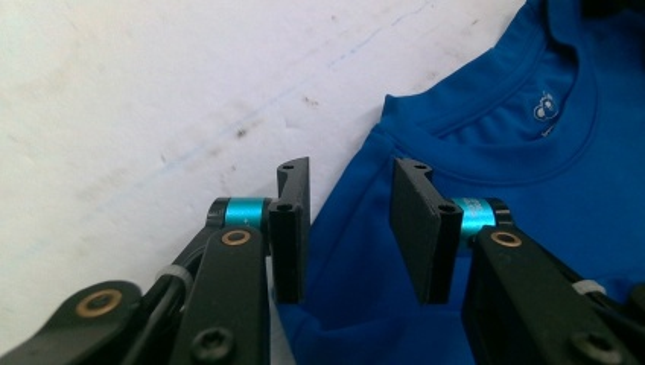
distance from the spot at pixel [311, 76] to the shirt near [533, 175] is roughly 4.0 inches
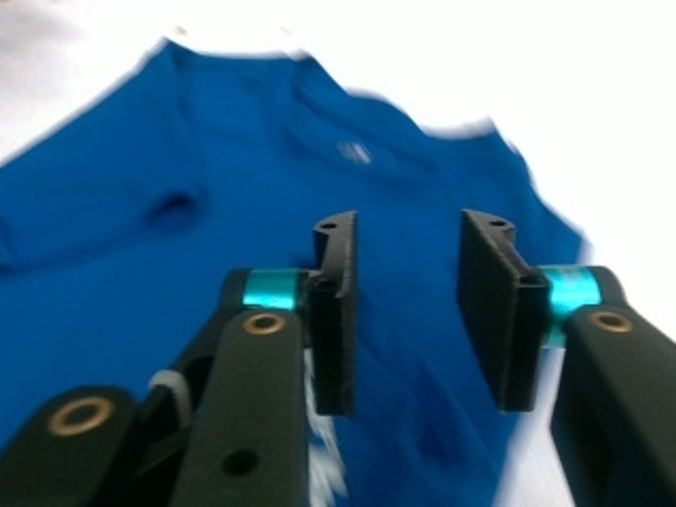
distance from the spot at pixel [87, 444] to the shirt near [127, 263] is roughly 6.8 inches
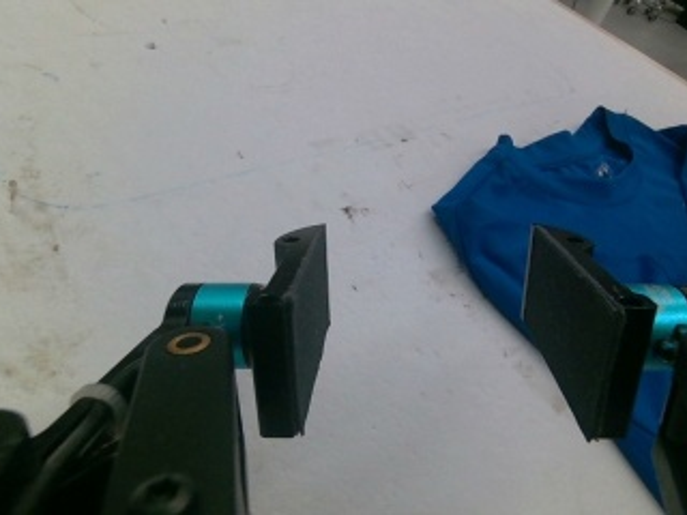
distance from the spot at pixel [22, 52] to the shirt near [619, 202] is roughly 13.1 inches
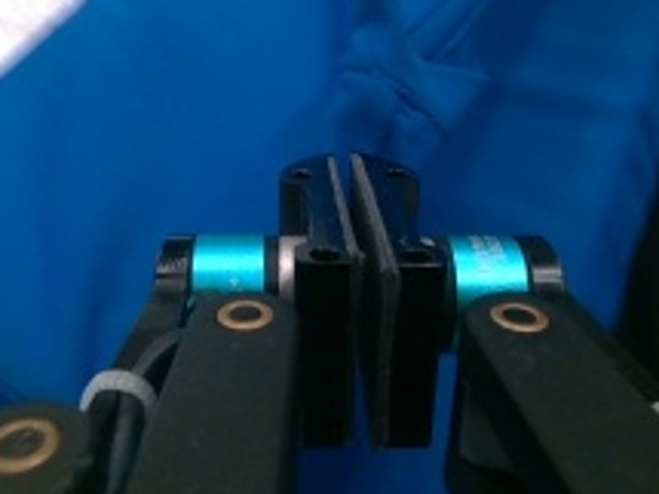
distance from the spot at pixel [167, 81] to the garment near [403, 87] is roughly 2.5 inches
